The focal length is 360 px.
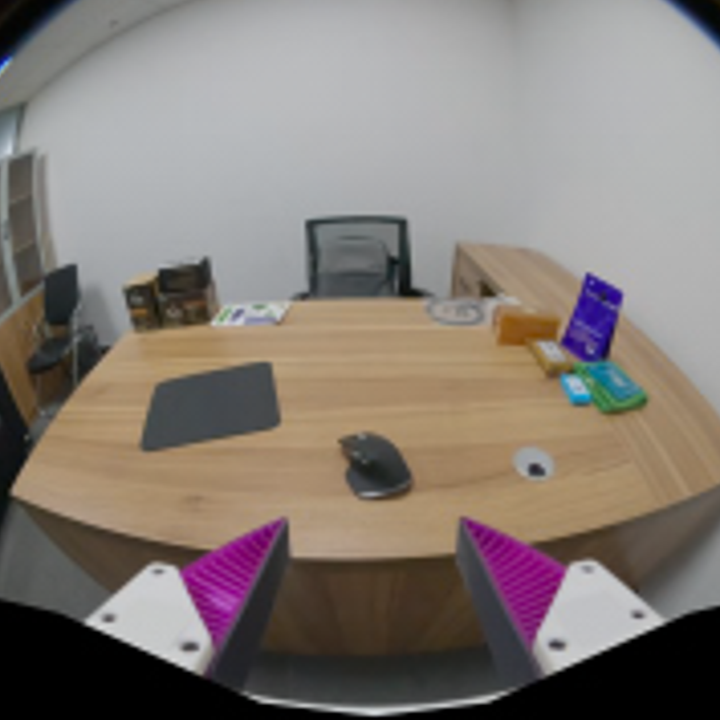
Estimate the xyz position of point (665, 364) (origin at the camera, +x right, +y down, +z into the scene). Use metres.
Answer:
(0.861, -0.015, 0.727)

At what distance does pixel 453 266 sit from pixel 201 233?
1508 mm

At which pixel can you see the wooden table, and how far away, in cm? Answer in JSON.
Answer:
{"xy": [164, 490], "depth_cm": 43.7}

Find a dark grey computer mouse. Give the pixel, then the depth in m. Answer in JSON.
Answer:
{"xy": [376, 461], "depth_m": 0.446}

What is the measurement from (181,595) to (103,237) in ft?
8.853

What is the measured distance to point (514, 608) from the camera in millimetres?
79

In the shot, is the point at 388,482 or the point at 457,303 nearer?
the point at 388,482

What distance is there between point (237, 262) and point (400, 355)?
5.545ft

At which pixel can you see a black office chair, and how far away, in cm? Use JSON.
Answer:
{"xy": [351, 258], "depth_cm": 133.6}

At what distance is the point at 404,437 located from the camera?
0.535 m

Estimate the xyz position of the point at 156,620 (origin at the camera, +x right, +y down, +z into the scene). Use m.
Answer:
(-0.056, 0.067, 0.063)

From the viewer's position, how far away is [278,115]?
161.5 cm

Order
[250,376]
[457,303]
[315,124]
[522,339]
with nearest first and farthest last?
[250,376]
[522,339]
[457,303]
[315,124]

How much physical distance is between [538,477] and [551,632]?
0.457m

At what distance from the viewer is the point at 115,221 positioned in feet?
6.044

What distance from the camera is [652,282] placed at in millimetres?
850

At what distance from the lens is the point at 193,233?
1.957 meters

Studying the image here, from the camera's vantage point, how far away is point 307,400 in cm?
61.7

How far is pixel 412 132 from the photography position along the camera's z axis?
168.3 cm

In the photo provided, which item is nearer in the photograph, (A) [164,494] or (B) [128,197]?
(A) [164,494]
